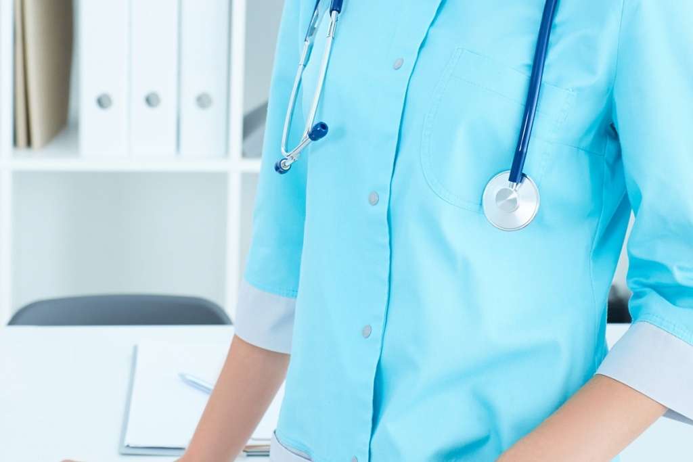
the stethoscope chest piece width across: 4.5 cm.
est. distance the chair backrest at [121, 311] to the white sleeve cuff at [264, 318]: 80.5 cm.
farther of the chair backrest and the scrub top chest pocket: The chair backrest.
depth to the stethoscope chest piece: 104.7 cm.
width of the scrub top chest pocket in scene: 11.4 cm.
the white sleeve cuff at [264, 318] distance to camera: 124.7 cm.
